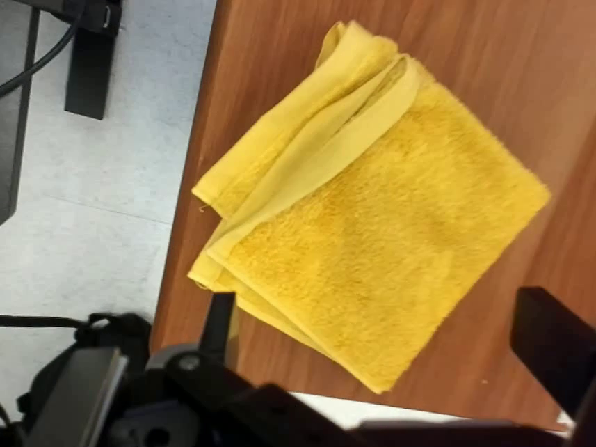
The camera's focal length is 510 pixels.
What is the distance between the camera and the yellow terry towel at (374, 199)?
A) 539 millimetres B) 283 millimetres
B)
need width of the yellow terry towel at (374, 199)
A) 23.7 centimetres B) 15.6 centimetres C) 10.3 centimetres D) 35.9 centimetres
B)
